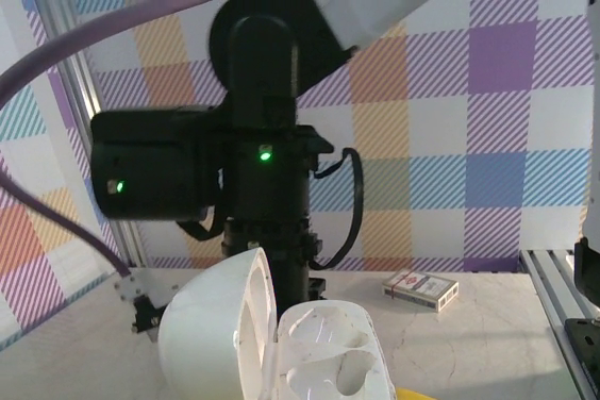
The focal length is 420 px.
Which side, right or left, should the arm veer to deliberately nudge the small card box at pixel <420, 289>?
Answer: Right.
Laying a cloth over one half of the frame, right or left, which half leaves the small card box at pixel <420, 289> covered?
Answer: Right.
